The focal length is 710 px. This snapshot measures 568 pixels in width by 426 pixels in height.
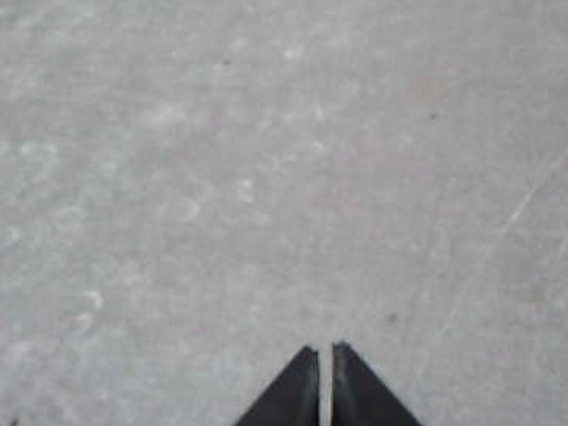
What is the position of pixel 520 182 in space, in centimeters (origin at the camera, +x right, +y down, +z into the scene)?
(11.1, -1.4, 32.6)

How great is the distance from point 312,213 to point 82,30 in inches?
9.44

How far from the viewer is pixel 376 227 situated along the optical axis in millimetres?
316

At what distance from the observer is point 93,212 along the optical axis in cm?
34.5

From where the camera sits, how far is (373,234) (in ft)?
1.029

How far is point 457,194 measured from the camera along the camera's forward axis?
0.324 metres

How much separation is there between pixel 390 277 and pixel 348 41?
0.620ft

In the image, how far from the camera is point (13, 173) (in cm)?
37.3

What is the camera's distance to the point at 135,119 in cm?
39.5

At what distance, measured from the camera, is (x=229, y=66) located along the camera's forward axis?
0.425m

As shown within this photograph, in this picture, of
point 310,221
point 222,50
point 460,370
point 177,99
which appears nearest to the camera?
point 460,370

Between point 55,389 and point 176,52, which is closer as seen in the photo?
point 55,389

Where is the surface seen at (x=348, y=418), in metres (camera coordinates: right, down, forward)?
(0.009, 0.028, 0.096)

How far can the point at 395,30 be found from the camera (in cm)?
43.2

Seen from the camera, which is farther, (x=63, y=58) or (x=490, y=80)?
(x=63, y=58)

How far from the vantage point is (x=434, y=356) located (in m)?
0.265

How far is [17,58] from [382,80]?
0.232 m

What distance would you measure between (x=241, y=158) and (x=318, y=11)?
0.488ft

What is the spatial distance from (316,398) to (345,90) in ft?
0.999

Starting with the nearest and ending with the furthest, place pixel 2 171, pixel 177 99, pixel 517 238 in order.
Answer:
1. pixel 517 238
2. pixel 2 171
3. pixel 177 99

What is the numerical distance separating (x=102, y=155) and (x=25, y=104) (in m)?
0.077

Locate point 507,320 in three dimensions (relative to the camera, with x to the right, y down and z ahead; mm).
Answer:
(87, 42, 273)
